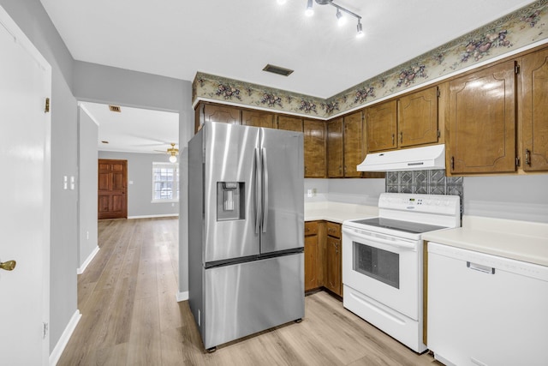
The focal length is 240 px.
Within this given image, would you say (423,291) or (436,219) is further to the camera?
(436,219)

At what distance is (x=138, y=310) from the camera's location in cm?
261

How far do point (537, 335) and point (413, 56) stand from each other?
2298 millimetres

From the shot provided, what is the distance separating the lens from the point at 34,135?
1522 mm

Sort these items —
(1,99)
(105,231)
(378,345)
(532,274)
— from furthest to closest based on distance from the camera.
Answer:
(105,231) > (378,345) > (532,274) > (1,99)

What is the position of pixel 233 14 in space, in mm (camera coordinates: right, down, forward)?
(-294, -1219, 1769)

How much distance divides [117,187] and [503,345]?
9.93 metres

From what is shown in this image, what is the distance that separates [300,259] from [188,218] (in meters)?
1.30

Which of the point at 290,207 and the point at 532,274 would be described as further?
the point at 290,207

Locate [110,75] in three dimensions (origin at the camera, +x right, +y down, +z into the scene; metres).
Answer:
(-1.71, -1.12, 2.55)

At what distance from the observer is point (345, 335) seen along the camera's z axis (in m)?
2.18

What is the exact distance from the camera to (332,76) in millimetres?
2814

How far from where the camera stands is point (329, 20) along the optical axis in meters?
1.83

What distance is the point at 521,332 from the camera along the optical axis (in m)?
1.43

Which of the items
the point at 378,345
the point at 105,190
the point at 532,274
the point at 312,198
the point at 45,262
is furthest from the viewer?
the point at 105,190

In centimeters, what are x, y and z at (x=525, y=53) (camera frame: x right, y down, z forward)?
(175, -90, 171)

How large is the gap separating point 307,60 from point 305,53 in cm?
13

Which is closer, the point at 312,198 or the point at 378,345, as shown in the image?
the point at 378,345

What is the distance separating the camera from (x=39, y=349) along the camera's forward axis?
1.56 m

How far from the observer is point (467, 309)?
1660 millimetres

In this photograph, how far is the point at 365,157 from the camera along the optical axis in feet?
9.55

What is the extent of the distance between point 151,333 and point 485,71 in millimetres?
3558

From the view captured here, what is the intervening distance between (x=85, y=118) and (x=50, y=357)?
3.45 meters
